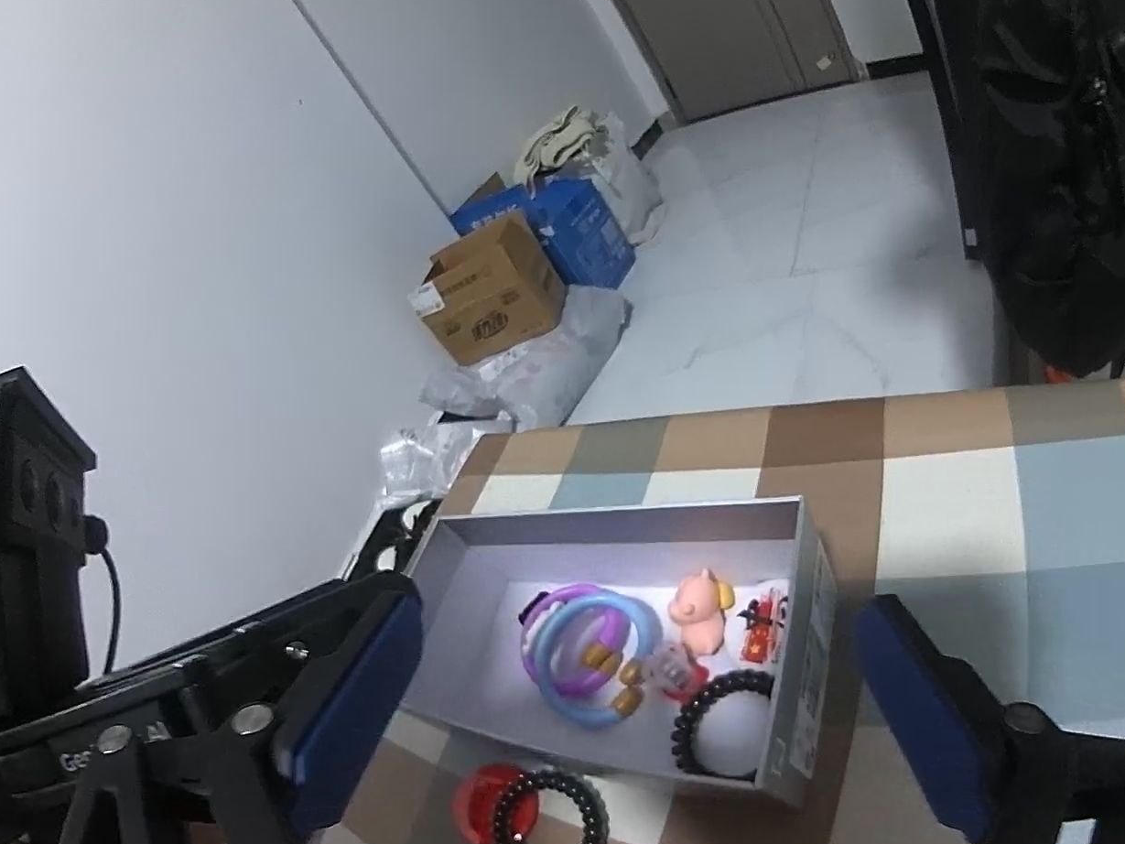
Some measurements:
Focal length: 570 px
### Work out which of the grey box and the red disc at [476, 796] is closer to the camera.
The red disc

### What's the depth to the pink pig charm in centimeters? A rough figure will do. Say it as you would aloud.
Twenty-three centimetres

### Distance, the grey box at [476, 569] to the pink pig charm at [699, 602] in centimeters? A rough figure will do. Say it as you would aloud.
Thirteen centimetres

### The pink pig charm, length end to end in centimeters? A rough figure will do. Say it as you would aloud.
Three centimetres

